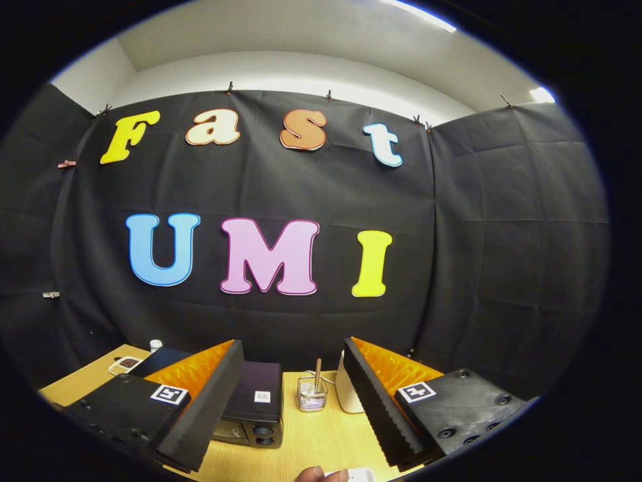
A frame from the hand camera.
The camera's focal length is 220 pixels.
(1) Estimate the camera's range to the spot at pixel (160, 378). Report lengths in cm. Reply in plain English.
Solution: 6.4 cm, roughly.
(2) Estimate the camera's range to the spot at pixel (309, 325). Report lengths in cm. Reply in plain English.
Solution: 81.6 cm, roughly.
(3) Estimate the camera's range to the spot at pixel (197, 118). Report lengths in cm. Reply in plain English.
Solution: 73.0 cm, roughly.
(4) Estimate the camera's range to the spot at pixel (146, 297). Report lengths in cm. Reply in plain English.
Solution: 65.7 cm, roughly.
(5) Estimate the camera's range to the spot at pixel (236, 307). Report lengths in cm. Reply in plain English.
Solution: 75.3 cm, roughly.
